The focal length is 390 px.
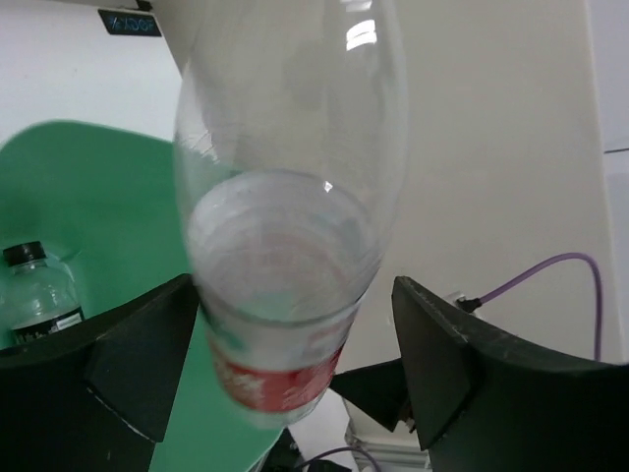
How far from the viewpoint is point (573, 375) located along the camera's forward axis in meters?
0.047

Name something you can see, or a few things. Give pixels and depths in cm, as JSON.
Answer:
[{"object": "black cap", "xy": [25, 254], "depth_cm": 34.6}, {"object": "bin", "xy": [99, 188], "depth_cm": 28.7}]

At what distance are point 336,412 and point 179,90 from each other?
2.456 feet

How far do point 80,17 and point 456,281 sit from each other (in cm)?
68.2

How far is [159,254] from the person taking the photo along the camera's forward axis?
0.363 metres

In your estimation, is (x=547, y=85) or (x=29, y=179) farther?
(x=547, y=85)

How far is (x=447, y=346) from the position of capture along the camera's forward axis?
8.9cm

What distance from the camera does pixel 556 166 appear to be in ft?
1.770

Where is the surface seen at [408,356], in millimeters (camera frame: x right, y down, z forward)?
(33, 38, 124)

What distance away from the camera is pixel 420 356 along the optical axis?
111 millimetres

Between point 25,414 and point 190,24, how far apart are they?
0.717 metres

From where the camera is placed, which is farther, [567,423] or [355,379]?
[355,379]

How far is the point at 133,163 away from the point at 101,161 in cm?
2.1

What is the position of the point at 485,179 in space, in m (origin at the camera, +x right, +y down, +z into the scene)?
(0.272, -0.092, 0.587)

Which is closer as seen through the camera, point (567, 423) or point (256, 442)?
point (567, 423)

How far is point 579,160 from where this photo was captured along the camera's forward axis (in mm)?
525

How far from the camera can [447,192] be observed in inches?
24.34

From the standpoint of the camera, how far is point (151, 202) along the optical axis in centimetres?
32.3
